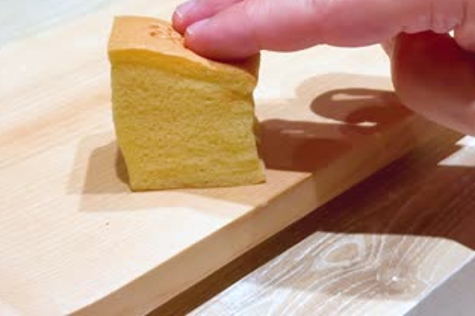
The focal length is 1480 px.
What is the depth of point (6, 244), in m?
0.365
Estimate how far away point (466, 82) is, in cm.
37.4
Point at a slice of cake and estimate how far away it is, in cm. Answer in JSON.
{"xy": [180, 111], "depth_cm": 37.7}
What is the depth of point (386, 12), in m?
0.360
